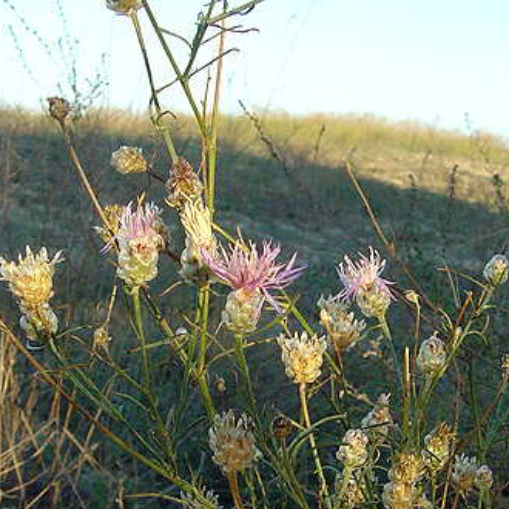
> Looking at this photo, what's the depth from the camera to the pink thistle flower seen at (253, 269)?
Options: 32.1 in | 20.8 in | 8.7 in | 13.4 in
13.4 in
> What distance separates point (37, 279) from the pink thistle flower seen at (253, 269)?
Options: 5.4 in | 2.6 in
2.6 in
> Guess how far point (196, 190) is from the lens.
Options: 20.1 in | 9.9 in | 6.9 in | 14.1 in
14.1 in
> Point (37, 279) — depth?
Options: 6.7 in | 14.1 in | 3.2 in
14.1 in
